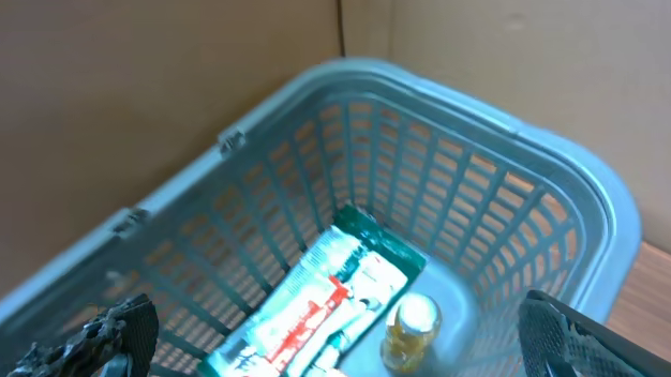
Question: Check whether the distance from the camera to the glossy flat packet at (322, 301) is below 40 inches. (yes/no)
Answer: yes

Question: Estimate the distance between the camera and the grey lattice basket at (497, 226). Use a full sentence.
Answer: The camera sees the grey lattice basket at (497, 226) at a depth of 13.7 inches.

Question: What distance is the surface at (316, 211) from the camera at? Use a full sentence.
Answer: In this image, the depth of the surface at (316, 211) is roughly 17.7 inches.

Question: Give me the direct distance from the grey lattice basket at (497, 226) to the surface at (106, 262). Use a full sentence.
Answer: The direct distance between the grey lattice basket at (497, 226) and the surface at (106, 262) works out to 13.4 inches.

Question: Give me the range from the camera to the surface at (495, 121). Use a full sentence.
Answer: The surface at (495, 121) has a depth from the camera of 11.0 inches.

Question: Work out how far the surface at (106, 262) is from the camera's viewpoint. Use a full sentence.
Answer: Measured from the camera, the surface at (106, 262) is 9.6 inches away.

